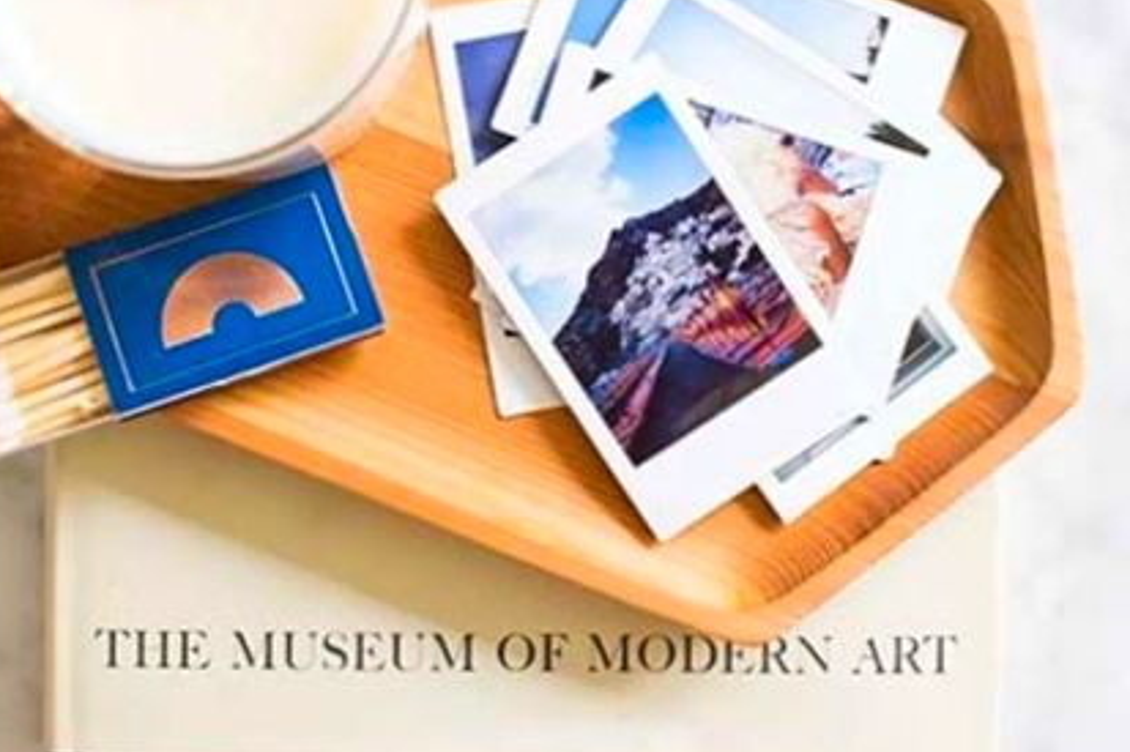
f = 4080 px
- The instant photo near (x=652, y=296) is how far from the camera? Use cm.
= 86.4
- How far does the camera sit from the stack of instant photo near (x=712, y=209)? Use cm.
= 86.4
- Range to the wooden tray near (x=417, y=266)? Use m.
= 0.867
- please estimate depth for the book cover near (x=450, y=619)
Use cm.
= 88.4
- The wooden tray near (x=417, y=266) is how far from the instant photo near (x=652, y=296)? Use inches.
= 2.0
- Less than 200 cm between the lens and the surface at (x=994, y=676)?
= Yes
